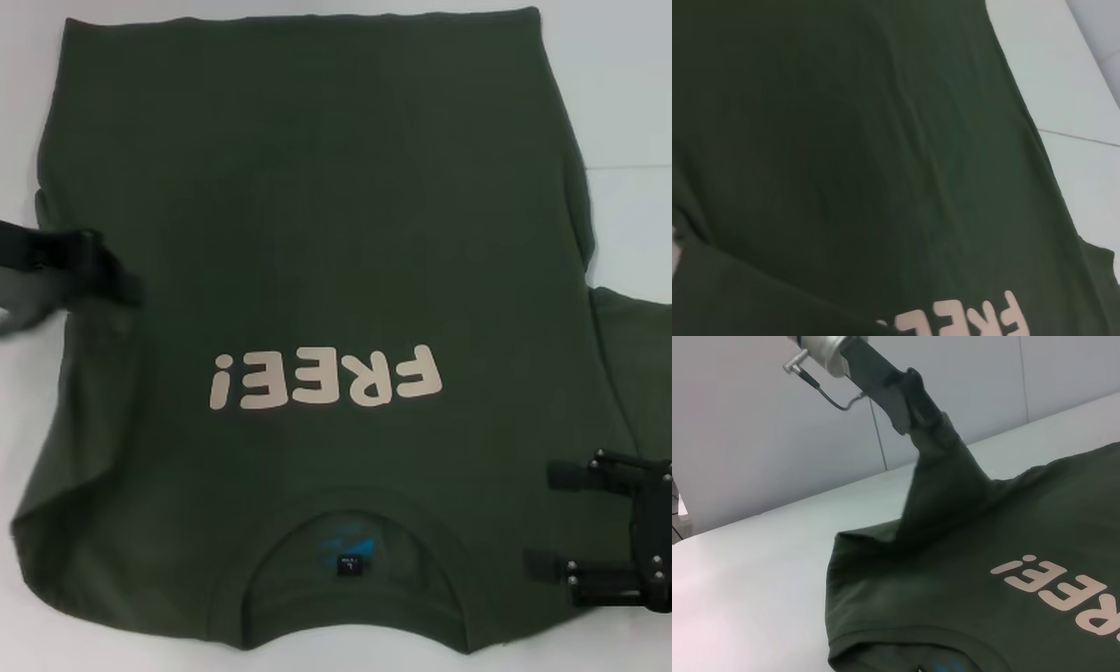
Q: Which of these two is further from the camera: the pale grey wall located at (742, 441), the surface at (1053, 626)?
A: The pale grey wall located at (742, 441).
Q: So how far away from us is the surface at (999, 432) in this picture? Measure in centimetres. No need to be exact.
A: About 102 cm.
Q: Guess how far the surface at (986, 390) is from the lens. Measure in centimetres. No need to be exact.
A: About 98 cm.
Q: Please estimate how far the pale grey wall located at (742, 441) lies from the surface at (999, 432). Measure in centimetres. No need to be exact.
A: About 58 cm.
Q: Which is nearest the camera out of the surface at (743, 497) and the surface at (1107, 643)?
A: The surface at (1107, 643).
Q: I'd like the distance from the camera to the surface at (974, 367). Measure in centimetres. No need to be exact.
A: About 95 cm.
